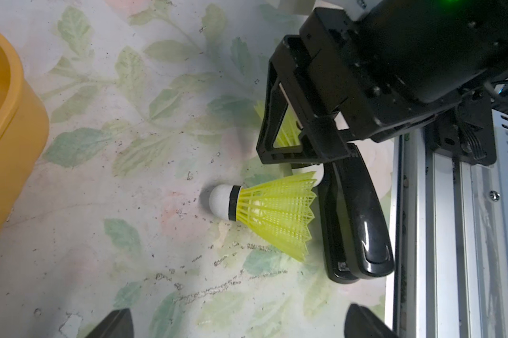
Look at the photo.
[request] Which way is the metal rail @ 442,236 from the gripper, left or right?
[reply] Right!
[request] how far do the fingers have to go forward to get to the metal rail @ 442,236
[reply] Still 12.6 cm.
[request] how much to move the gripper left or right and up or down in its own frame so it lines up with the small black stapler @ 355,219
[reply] Go 8.5 cm to the right and 3.4 cm down.
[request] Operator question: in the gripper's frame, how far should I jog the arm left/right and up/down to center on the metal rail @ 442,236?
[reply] To line the gripper up with the metal rail @ 442,236 in its own frame, it should move 18.8 cm to the right and 8.0 cm down.
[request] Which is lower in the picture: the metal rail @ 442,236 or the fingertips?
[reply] In the picture, the fingertips appear lower than the metal rail @ 442,236.
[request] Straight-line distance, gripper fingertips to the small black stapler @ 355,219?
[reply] approx 12.9 cm
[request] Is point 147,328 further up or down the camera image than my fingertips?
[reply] Point 147,328 is further down in the camera image.
